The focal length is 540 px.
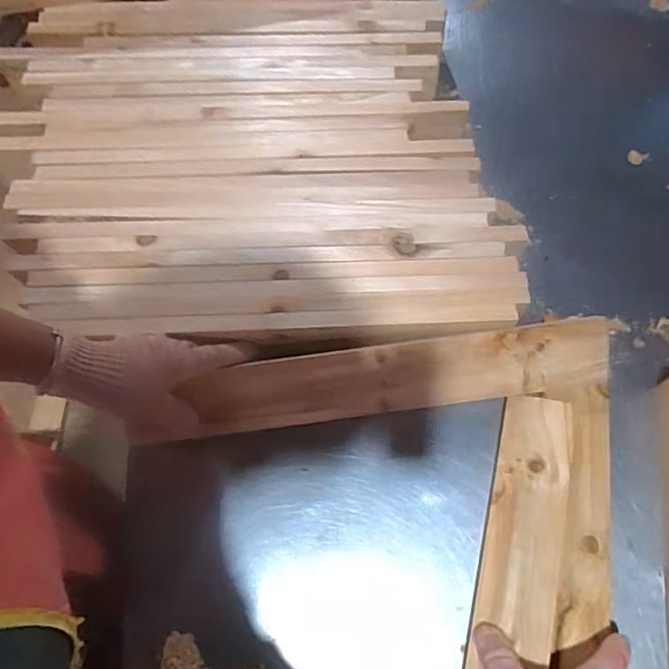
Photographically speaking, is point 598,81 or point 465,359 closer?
point 465,359

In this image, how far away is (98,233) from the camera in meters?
0.598

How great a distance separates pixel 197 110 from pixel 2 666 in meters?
0.596

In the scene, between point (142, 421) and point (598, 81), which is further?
point (598, 81)

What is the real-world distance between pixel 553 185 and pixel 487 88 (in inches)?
7.14

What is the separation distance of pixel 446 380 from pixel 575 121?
42.6cm

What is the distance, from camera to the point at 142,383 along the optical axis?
499 mm

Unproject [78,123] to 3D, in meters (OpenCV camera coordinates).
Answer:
(-0.304, -0.251, 0.665)

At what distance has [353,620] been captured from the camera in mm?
507

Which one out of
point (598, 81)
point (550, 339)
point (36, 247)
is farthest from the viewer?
point (598, 81)

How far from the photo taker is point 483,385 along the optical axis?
536mm

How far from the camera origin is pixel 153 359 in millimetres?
508

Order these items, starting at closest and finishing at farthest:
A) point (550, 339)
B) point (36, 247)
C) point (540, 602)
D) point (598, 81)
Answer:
point (540, 602), point (550, 339), point (36, 247), point (598, 81)

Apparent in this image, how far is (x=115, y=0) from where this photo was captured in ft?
2.415

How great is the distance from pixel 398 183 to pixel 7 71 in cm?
52.6

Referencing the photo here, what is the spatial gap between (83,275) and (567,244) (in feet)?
1.812

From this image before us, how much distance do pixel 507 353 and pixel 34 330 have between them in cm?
43.4

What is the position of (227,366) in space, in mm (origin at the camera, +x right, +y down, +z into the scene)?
(-105, 32, 539)

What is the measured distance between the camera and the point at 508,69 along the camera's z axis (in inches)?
30.41

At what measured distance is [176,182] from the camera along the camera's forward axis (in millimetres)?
616

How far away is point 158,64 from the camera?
684 millimetres

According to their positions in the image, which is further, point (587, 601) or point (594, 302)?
point (594, 302)

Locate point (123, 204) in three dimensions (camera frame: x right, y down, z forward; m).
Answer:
(-0.233, -0.144, 0.614)
